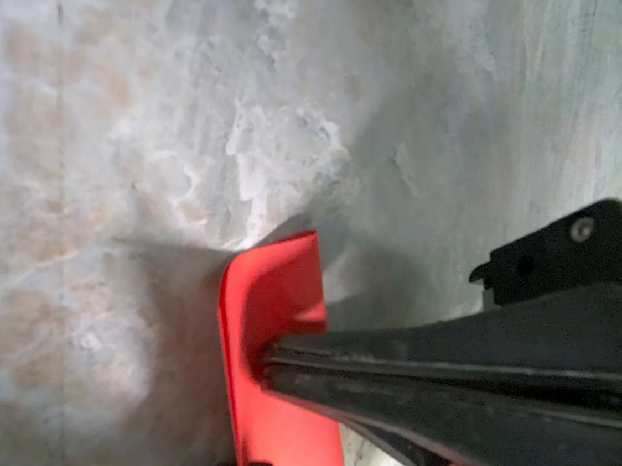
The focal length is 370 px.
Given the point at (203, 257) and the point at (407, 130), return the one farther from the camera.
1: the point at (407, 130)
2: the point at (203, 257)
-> 1: the point at (407, 130)
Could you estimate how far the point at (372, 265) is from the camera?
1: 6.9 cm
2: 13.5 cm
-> 2: 13.5 cm
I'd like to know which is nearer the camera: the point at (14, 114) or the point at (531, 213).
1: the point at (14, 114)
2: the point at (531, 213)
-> 1: the point at (14, 114)
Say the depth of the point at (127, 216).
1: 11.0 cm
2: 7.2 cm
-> 2: 7.2 cm
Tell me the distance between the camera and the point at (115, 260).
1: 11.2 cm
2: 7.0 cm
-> 2: 7.0 cm
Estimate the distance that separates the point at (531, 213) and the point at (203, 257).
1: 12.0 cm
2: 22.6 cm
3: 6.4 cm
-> 2: 22.6 cm
